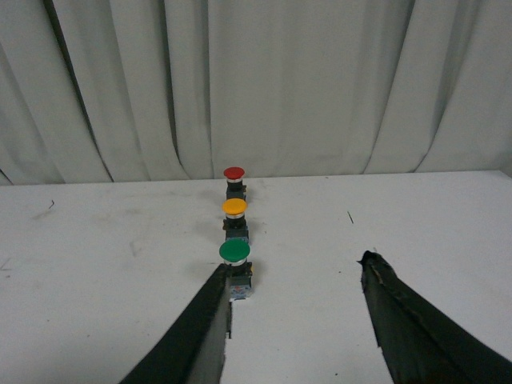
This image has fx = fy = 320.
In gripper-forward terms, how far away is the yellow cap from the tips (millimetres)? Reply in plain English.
The fingertips would draw level with the yellow cap after a forward move of 332 millimeters.
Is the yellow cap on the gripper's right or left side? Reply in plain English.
To reach the yellow cap, the hand has to go left.
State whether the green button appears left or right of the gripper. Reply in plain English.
Aligning the TCP with the green button requires a shift to the left.
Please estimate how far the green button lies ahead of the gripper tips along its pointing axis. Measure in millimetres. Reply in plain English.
Counting only the direction the gripper points, the green button is ahead of the jaw tips by 233 millimeters.
